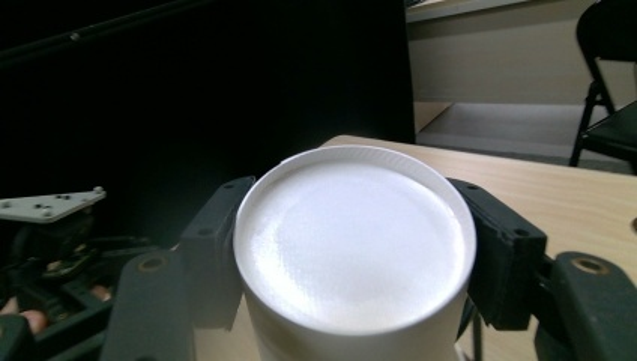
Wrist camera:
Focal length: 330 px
Between point [433, 97] and point [385, 170], the one lying at greater depth is point [433, 97].
The distance of point [610, 20] from point [329, 45] is about 0.780 meters.
The depth of point [418, 133] is 2.007 meters.
Measured from the camera, point [610, 20] is 0.716 meters away.
Point [329, 45] is more remote from the camera than point [618, 47] by 0.453 meters.
The depth of point [199, 157] is 1.126 meters.
